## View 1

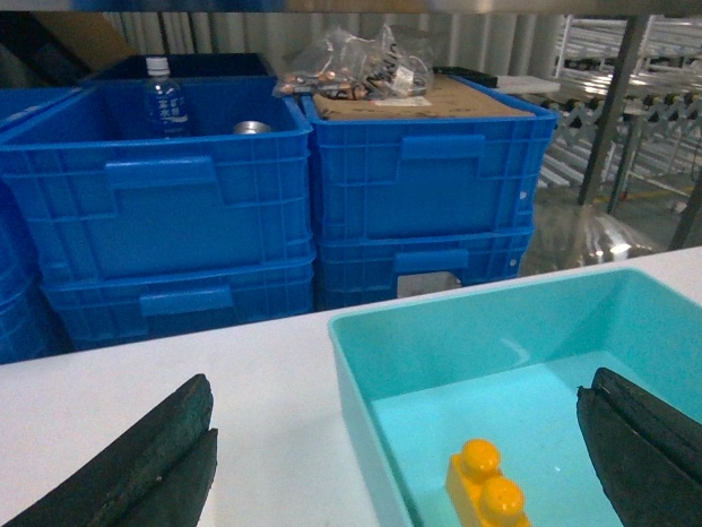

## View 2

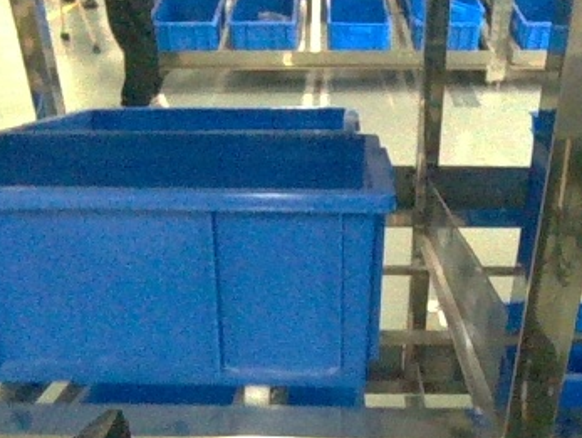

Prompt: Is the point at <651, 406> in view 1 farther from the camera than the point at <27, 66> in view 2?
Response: no

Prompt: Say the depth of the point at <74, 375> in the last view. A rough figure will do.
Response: 575 millimeters

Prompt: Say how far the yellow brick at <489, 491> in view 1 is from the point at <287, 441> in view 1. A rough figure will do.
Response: 179 millimeters

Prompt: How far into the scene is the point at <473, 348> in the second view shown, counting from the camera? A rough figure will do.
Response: 672 millimeters

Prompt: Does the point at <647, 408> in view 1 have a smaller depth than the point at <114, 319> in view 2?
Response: yes

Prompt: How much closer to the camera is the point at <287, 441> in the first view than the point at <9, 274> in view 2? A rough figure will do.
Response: 159 millimeters

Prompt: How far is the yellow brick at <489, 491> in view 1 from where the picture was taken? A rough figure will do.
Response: 277 millimeters

